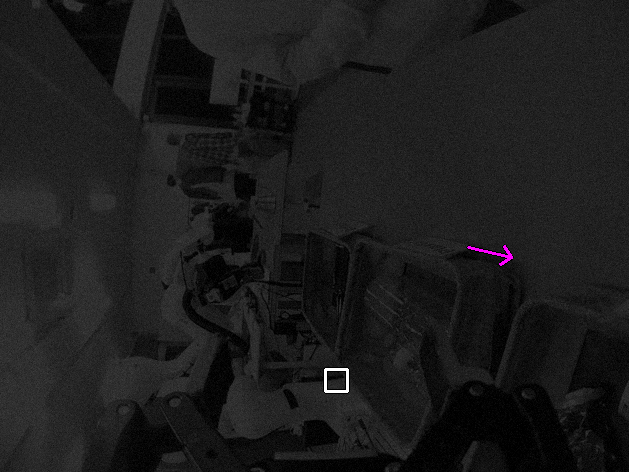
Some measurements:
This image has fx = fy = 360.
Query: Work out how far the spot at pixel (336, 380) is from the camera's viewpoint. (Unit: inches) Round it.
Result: 38 inches.
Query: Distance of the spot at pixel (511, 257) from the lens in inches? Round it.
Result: 15 inches.
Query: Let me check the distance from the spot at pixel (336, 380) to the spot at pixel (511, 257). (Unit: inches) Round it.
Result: 28 inches.
